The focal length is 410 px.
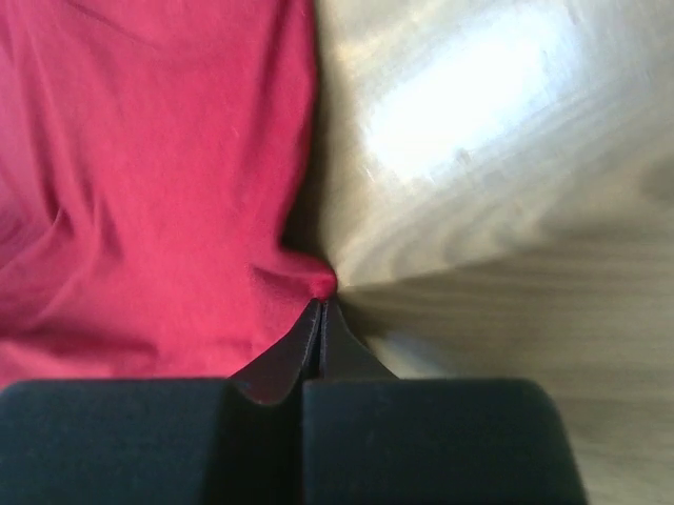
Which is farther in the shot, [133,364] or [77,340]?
[77,340]

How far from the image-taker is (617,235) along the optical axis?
0.080 metres

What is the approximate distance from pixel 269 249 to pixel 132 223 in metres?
0.114

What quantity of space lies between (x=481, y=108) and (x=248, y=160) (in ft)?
0.276

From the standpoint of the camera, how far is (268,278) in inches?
6.13

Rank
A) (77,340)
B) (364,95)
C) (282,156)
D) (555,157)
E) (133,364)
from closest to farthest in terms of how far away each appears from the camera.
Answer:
(555,157)
(364,95)
(282,156)
(133,364)
(77,340)

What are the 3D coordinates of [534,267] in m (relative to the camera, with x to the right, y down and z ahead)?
(0.044, 0.003, 0.094)

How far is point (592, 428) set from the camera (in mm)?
100

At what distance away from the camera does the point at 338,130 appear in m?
0.116

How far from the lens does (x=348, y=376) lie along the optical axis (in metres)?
0.082

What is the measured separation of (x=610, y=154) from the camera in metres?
0.076

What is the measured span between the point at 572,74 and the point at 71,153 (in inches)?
10.14

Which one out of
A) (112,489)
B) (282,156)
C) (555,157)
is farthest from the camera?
(282,156)

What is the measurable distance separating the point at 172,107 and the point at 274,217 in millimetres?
69

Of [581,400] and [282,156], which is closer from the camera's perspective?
[581,400]

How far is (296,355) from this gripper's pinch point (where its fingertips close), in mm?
54

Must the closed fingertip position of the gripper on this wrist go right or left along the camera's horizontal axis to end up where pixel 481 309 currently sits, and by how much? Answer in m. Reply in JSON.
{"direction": "right", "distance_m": 0.043}

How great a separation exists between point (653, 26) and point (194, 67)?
0.134m

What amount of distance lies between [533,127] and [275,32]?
0.247ft

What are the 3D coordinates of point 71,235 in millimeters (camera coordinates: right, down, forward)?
(-185, -13, 282)

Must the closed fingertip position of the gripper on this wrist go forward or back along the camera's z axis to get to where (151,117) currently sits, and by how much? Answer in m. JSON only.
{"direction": "forward", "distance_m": 0.028}

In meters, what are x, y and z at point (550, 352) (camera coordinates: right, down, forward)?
(0.051, 0.024, 0.100)

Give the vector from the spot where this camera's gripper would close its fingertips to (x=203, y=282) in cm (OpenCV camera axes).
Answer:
(-5.9, -0.6, 4.9)

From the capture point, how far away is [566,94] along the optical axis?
7.7 centimetres

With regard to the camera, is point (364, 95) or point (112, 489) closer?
point (112, 489)

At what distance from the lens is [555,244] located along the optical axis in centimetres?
8.9

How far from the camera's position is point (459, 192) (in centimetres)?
9.9
